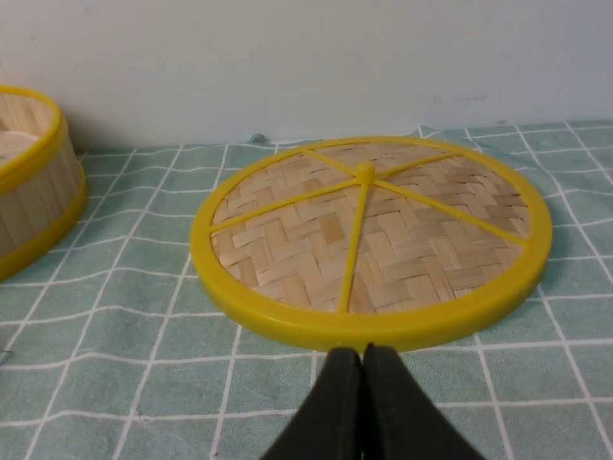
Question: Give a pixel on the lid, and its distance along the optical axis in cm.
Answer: 368,255, 35.8 cm

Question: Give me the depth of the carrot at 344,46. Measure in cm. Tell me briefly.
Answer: I can't tell, because I don't see any carrot.

